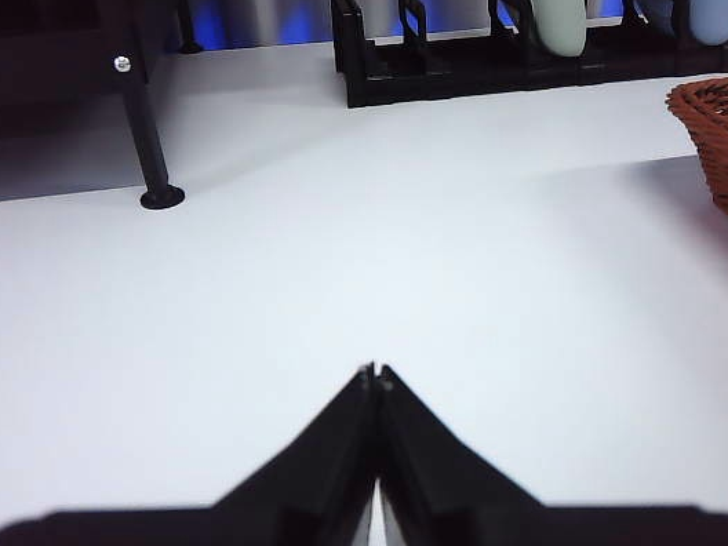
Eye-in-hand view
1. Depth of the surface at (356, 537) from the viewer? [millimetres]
102
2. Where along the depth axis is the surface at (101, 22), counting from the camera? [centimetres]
35.2
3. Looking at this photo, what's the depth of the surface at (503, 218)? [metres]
0.379
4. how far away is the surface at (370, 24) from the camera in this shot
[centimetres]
73.5
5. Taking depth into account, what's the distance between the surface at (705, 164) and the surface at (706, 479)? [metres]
0.211
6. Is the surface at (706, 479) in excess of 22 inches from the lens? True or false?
false
